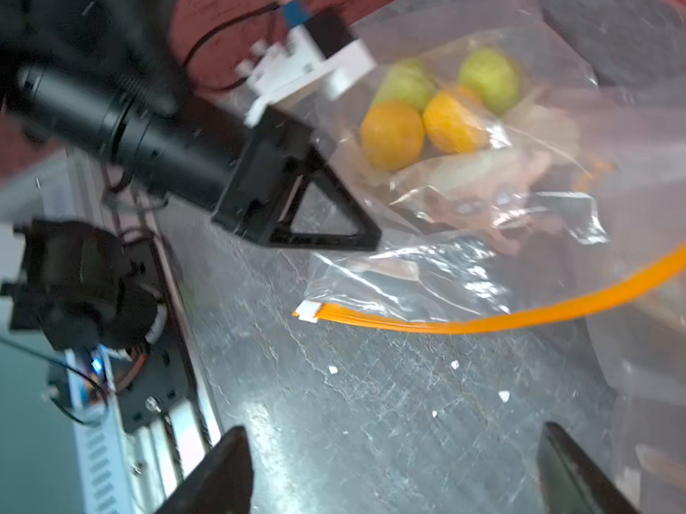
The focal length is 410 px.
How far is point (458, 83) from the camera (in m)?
0.469
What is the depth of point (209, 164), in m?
0.215
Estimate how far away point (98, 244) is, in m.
0.347
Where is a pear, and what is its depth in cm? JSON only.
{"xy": [405, 83], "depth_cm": 46.9}
